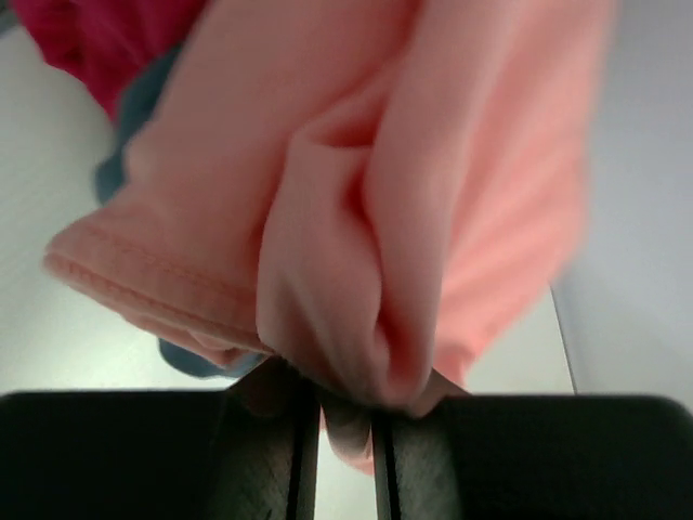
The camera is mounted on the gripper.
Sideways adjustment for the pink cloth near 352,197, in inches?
0.1 inches right
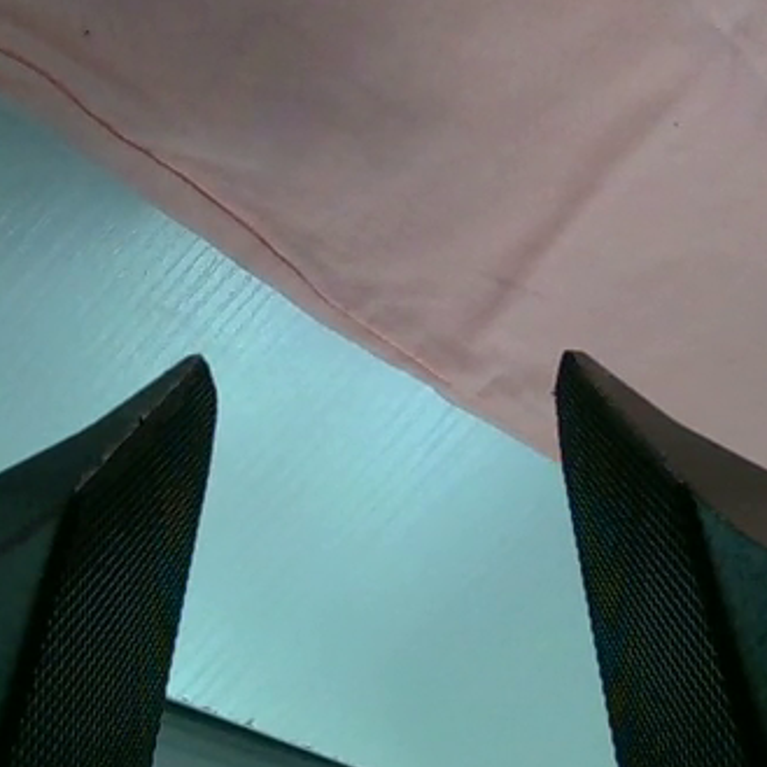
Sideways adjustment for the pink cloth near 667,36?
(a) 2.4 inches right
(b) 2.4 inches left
(a)
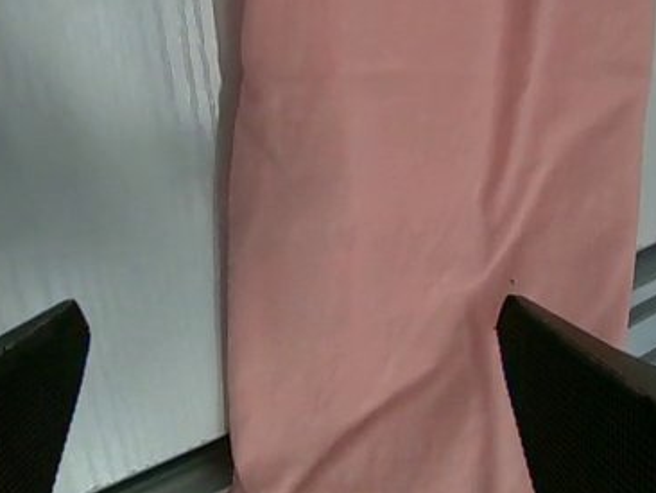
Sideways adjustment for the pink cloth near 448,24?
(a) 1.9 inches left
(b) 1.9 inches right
(b)
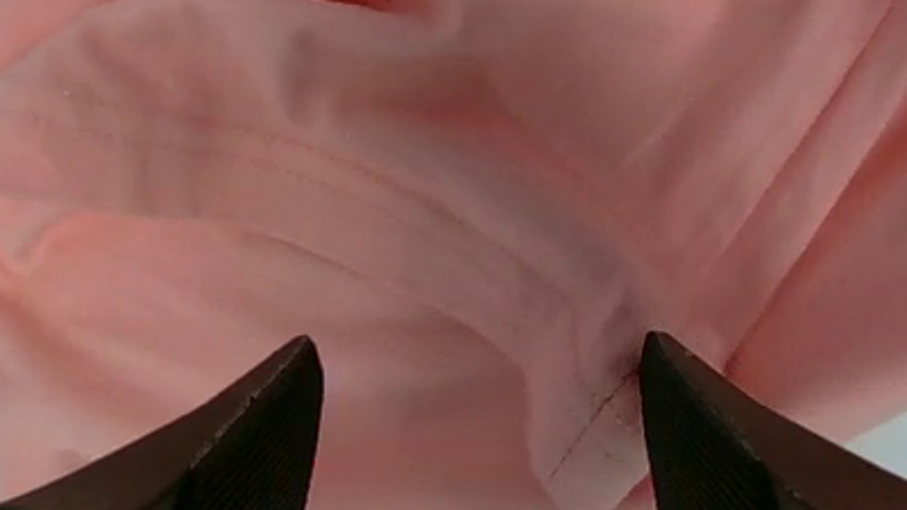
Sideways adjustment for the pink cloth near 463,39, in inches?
0.1 inches left
